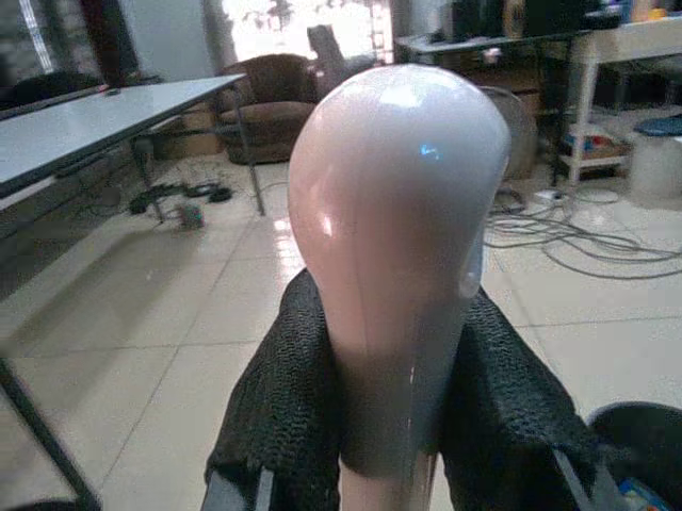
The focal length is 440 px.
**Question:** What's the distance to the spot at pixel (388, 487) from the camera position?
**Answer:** From where the picture was taken, the spot at pixel (388, 487) is about 8.2cm away.

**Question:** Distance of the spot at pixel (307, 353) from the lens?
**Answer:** Seen from the camera, the spot at pixel (307, 353) lies at a depth of 6.6cm.

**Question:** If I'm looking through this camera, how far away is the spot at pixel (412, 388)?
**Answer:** The distance from the camera to the spot at pixel (412, 388) comes out to 6.4cm.

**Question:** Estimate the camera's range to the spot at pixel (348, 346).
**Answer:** The camera depth at the spot at pixel (348, 346) is 6.2cm.

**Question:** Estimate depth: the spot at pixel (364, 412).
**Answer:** The distance from the camera to the spot at pixel (364, 412) comes out to 6.8cm.

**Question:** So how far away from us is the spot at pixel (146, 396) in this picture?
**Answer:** The distance from the camera to the spot at pixel (146, 396) comes out to 106.3cm.

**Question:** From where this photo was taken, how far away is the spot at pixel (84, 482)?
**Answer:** The distance between the lens and the spot at pixel (84, 482) is 83.0cm.

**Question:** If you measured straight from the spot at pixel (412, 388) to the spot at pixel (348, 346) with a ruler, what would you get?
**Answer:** The real-world distance between the spot at pixel (412, 388) and the spot at pixel (348, 346) is approximately 1.2cm.

